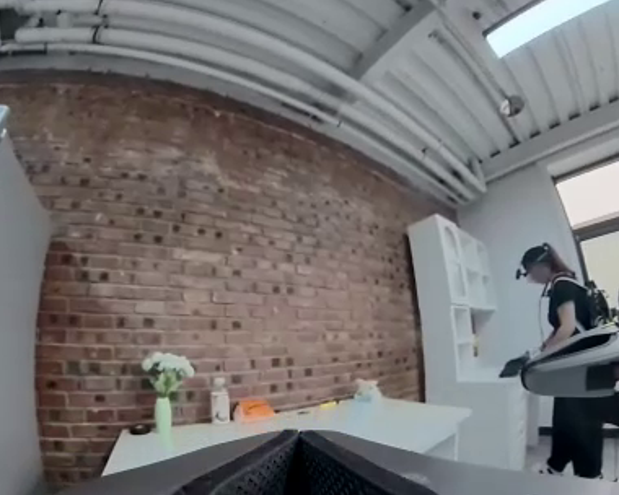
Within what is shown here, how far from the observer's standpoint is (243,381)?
2.975 feet

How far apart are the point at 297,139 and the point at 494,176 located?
2.259 meters

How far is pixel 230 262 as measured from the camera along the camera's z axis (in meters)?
1.082

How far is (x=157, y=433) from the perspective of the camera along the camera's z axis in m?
0.583

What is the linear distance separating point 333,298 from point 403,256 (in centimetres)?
81.7

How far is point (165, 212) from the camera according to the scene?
1.000 m

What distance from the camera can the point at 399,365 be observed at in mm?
1458

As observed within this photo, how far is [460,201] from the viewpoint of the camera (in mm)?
2656

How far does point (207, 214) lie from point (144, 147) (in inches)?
18.34

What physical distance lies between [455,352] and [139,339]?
5.650 ft

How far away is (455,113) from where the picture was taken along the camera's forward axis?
2045 millimetres

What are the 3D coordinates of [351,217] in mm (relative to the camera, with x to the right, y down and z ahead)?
(272, -202, 1657)

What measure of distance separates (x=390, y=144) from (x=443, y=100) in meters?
0.664

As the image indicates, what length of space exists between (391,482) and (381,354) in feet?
5.043

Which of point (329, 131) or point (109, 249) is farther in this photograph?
point (329, 131)

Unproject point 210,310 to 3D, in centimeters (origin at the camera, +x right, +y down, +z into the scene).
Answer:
(-41.1, 24.9, 95.4)

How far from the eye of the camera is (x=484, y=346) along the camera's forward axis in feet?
6.500

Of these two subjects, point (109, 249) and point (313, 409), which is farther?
point (313, 409)

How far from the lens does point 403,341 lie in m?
1.553

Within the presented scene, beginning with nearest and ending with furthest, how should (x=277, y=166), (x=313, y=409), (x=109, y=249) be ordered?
(x=109, y=249), (x=313, y=409), (x=277, y=166)

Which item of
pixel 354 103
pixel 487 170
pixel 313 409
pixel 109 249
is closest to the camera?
pixel 109 249

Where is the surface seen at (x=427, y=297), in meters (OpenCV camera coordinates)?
(0.836, 0.321, 1.638)

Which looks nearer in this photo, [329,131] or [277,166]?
[277,166]
